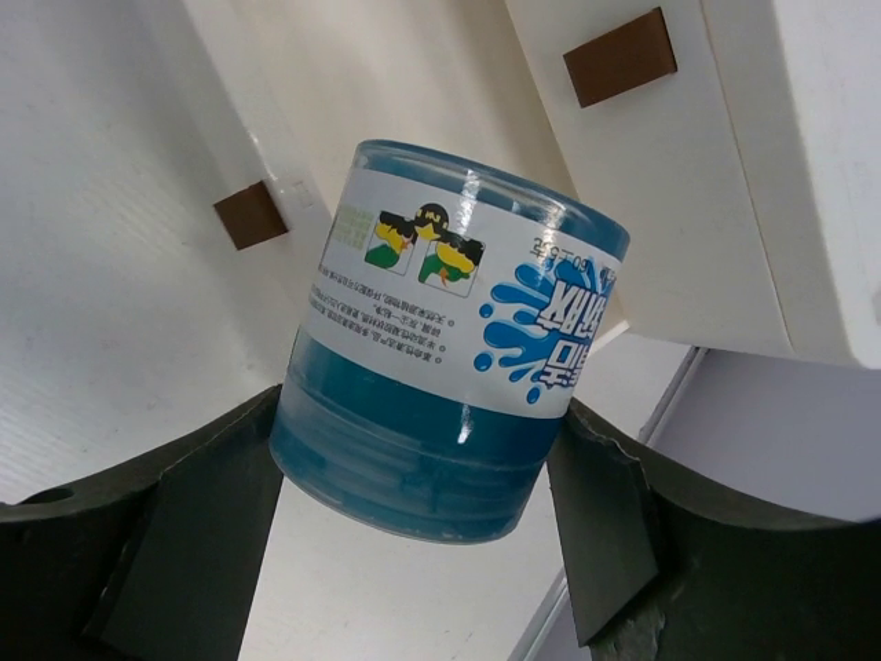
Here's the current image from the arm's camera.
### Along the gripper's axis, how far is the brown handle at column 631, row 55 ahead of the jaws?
10.2 cm

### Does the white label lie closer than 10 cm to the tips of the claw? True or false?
true

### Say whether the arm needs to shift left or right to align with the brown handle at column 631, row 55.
right

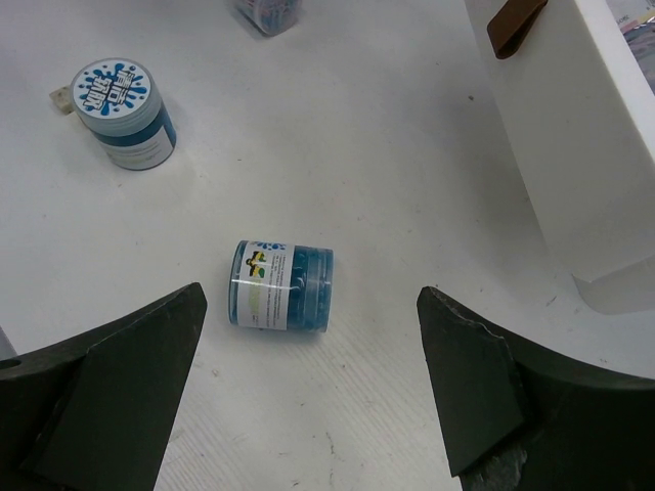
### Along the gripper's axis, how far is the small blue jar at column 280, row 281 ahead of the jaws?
7.6 cm

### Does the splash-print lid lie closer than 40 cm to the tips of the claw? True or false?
true

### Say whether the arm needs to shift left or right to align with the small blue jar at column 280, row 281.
left

